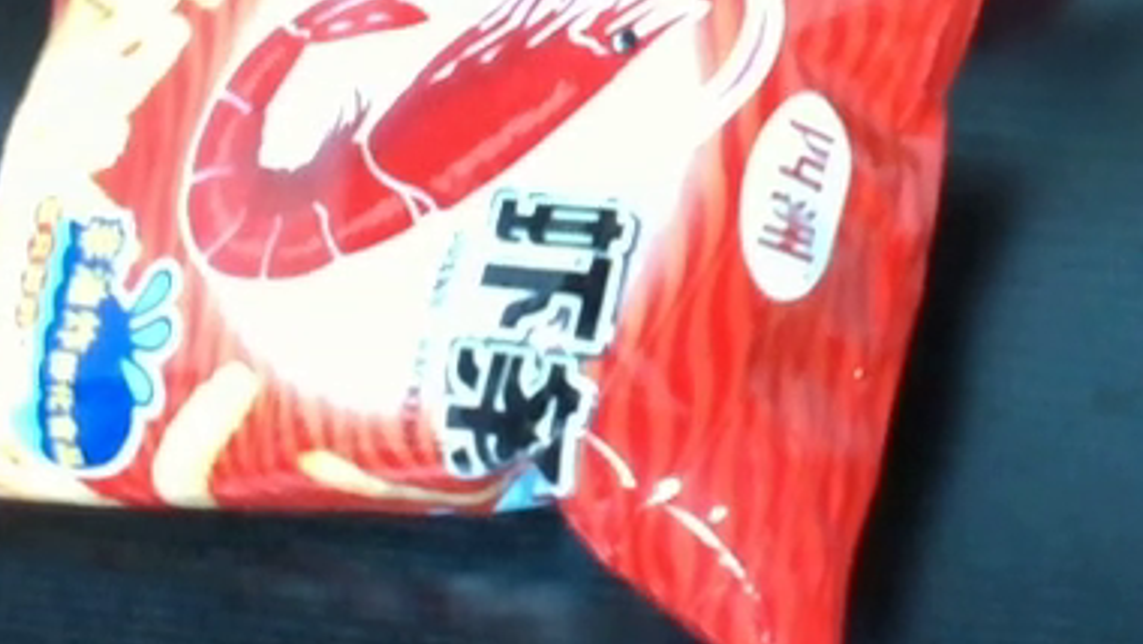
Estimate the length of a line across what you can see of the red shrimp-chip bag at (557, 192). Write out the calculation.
Actual size ≈ 17.5 cm
Edges: (34, 76), (921, 273)
Size in pixels = √((921 − 34)² + (273 − 76)²) = 909 px
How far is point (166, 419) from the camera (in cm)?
32.7
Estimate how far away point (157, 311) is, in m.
0.330
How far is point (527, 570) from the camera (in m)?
0.353
